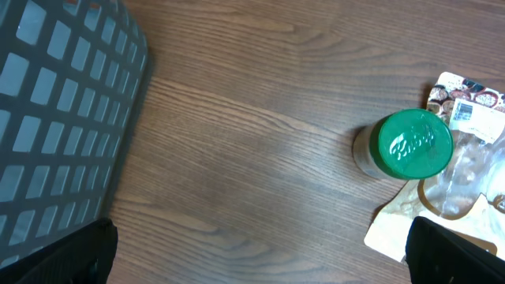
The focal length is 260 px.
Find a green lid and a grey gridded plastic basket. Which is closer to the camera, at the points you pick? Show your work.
Green lid: at (411, 138), depth ≈ 23.1 cm
Grey gridded plastic basket: at (74, 76), depth ≈ 20.6 cm
Compare the depths: 20.6 < 23.1
Answer: grey gridded plastic basket
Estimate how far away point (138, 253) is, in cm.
32.8
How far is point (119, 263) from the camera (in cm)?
32.8
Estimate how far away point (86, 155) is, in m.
0.24
